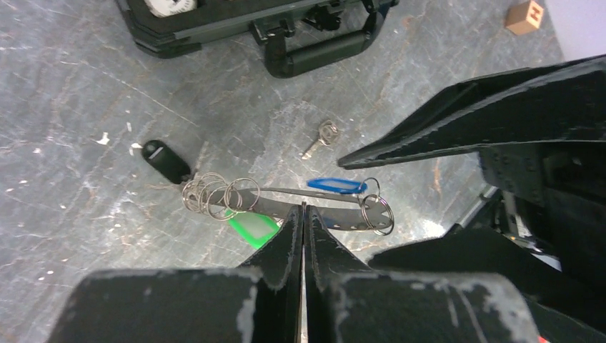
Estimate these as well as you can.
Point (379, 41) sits 14.2 in from the camera.
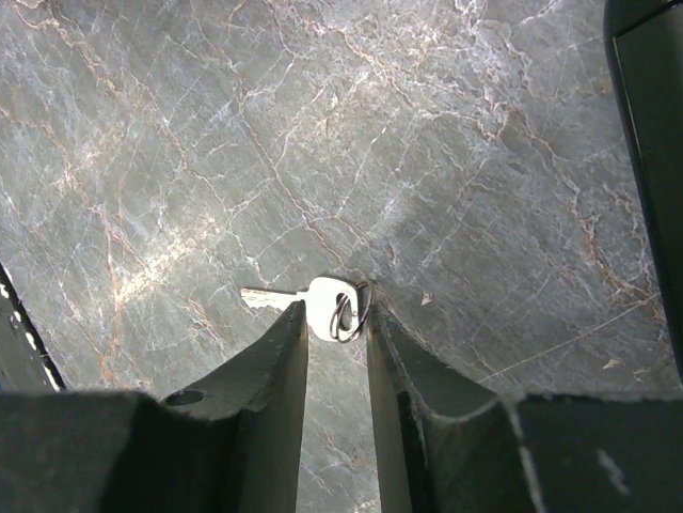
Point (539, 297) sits 5.5 in from the camera.
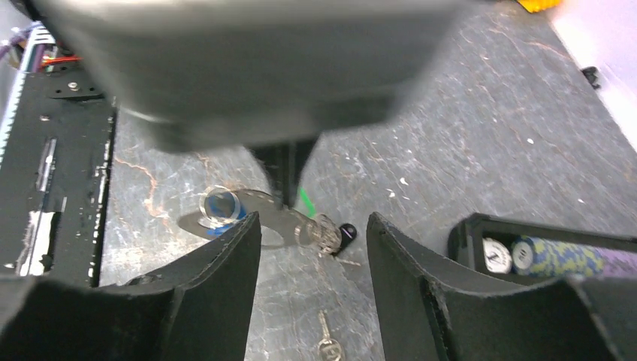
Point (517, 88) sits 19.4 in from the camera.
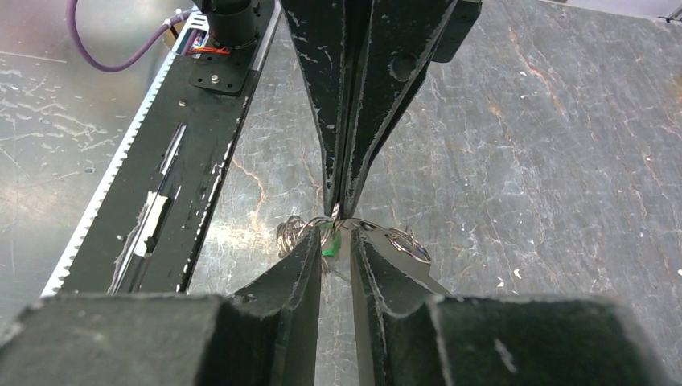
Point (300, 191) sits 16.2 in from the camera.
